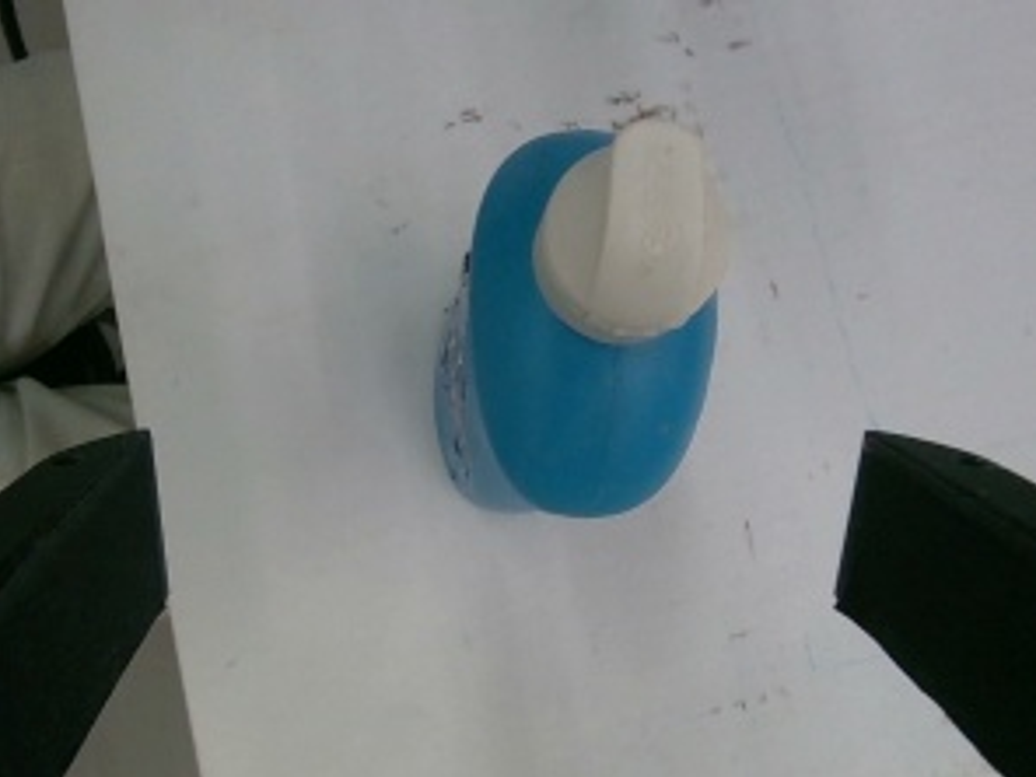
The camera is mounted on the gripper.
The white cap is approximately 3.1 cm in width.
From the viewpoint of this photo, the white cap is 12.0 cm away.
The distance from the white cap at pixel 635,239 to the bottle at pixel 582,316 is 1.6 cm.
